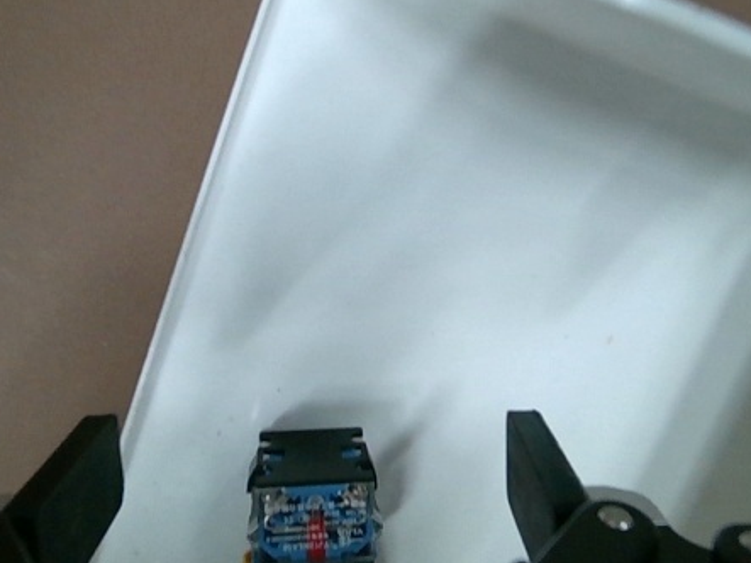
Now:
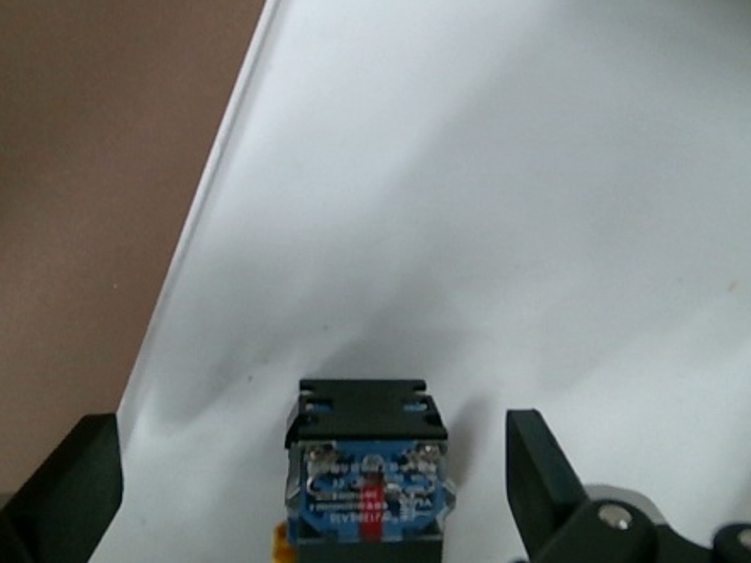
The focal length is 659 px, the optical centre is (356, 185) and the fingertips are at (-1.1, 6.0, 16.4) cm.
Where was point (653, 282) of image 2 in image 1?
[544, 339]
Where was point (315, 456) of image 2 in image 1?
[270, 499]
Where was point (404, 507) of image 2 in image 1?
[341, 536]
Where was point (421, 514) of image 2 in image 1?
[355, 541]
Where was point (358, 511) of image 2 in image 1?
[305, 541]
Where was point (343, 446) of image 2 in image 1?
[290, 491]
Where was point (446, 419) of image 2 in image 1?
[377, 461]
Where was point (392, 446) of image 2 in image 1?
[330, 489]
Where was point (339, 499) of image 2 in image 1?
[290, 532]
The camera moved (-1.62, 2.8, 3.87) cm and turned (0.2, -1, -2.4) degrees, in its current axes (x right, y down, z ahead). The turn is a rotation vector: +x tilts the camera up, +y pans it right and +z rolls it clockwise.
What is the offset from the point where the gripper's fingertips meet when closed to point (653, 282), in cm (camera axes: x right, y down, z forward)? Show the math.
Same point in image 1: (544, 339)
Lens distortion: small
Without the rotation = (544, 339) rotated by (-0.2, 1, 2.4) degrees = (550, 350)
Disparity in x = 550 - 653 = -103 px
Pixels from centre = 550 - 356 = 194 px
Depth = (focal length * move right - pixels from centre * move ahead) / disparity = (659 * (-1.62) - 194 * 3.87) / (-103) = (-1067.58 - 750.78) / (-103) = -1818.36 / (-103) = 17.7 cm
Right of the camera = (x - centre x) * depth / focal length = (653 - 356) * 17.7 / 659 = 8.0 cm
Down from the camera = (y - centre y) * depth / focal length = (282 - 185) * 17.7 / 659 = 2.6 cm
From the fingertips = (right, down, depth) - fingertips = (8.0, 2.6, 17.7) - (-1.1, 6.0, 16.4) = (9.1, -3.4, 1.3) cm
Is that point where the fingertips would close? no
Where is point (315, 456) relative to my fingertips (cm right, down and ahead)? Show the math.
Same point in image 1: (270, 499)
Lens distortion: small
Without the rotation = (270, 499) rotated by (-0.2, 1, 2.4) degrees = (268, 497)
Disparity in x = 268 - 315 = -47 px
Pixels from centre = 268 - 356 = -88 px
Depth = (focal length * move right - pixels from centre * move ahead) / disparity = (659 * (-1.62) - (-88) * 3.87) / (-47) = (-1067.58 - (-340.56)) / (-47) = -727.02 / (-47) = 15.5 cm
Right of the camera = (x - centre x) * depth / focal length = (315 - 356) * 15.5 / 659 = -1.0 cm
Down from the camera = (y - centre y) * depth / focal length = (456 - 185) * 15.5 / 659 = 6.4 cm
From the fingertips = (right, down, depth) - fingertips = (-1.0, 6.4, 15.5) - (-1.1, 6.0, 16.4) = (0.1, 0.4, -0.9) cm
Is that point where the fingertips would close? yes
